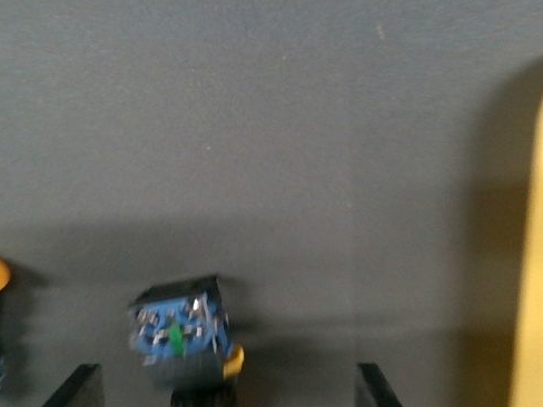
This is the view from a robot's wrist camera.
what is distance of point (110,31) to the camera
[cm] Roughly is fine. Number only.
18

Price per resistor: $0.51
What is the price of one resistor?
$0.51

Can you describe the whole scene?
A mostly bare surface is seen from above, with a small boxy component with a circuit board near the bottom. Part of something else shows at the left edge, and a bright strip runs along the right edge. Two dark gripper tips poke in from the bottom, and soft shadows fall across the surface.

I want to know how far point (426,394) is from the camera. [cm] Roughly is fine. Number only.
20

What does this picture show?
It shows a small electronic-looking device lying on a plain surface, seen from above, with the dark tips of a gripper at the bottom edge.

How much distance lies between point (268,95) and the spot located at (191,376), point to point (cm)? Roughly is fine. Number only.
12

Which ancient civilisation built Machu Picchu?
Machu Picchu was built by the Inca.

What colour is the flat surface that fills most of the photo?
The surface is grey.

